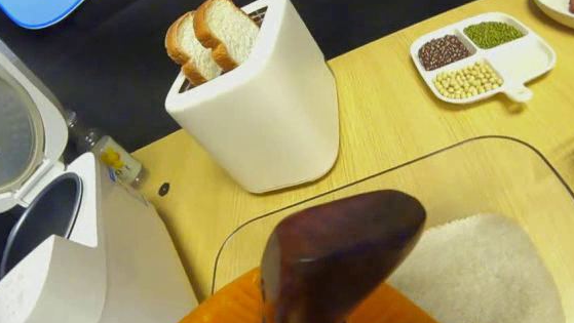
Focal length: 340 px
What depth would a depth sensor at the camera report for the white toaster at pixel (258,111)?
Approximately 10.9 inches
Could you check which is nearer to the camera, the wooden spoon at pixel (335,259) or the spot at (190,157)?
The wooden spoon at pixel (335,259)
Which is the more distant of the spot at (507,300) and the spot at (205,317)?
The spot at (507,300)
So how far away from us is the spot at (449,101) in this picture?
Approximately 12.3 inches
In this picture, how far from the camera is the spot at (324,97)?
Approximately 14.1 inches
